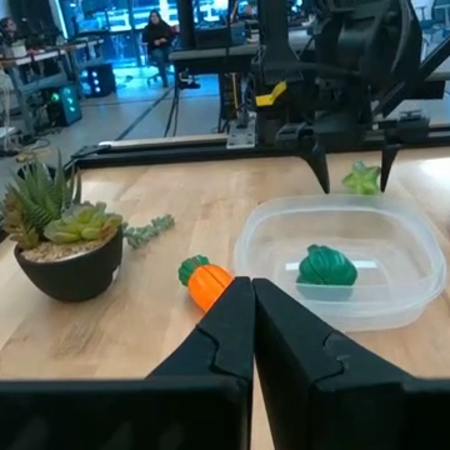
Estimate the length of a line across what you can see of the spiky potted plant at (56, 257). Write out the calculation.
Real size ≈ 9.3 cm
Edge pixels: (40, 288), (85, 202)
Apparent size = √((85 − 40)² + (288 − 202)²) = 97 px
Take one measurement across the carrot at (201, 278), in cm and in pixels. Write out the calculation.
Real size ≈ 3.2 cm
Edge pixels: (190, 292), (213, 265)
Apparent size = √((213 − 190)² + (292 − 265)²) = 35 px
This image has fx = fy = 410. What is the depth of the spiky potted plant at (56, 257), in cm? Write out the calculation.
Depth = focal length × real size / apparent size = 410 × 9.3 / 97 = 39.3 cm
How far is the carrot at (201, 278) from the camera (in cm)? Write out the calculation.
Depth = focal length × real size / apparent size = 410 × 3.2 / 35 = 37.5 cm
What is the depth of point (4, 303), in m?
0.407
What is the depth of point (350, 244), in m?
0.434
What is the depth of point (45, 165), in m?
0.401
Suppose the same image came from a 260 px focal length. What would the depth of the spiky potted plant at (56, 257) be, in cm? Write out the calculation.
Depth = focal length × real size / apparent size = 260 × 9.3 / 97 = 24.9 cm
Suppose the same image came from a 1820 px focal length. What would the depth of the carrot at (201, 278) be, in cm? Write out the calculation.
Depth = focal length × real size / apparent size = 1820 × 3.2 / 35 = 166.4 cm
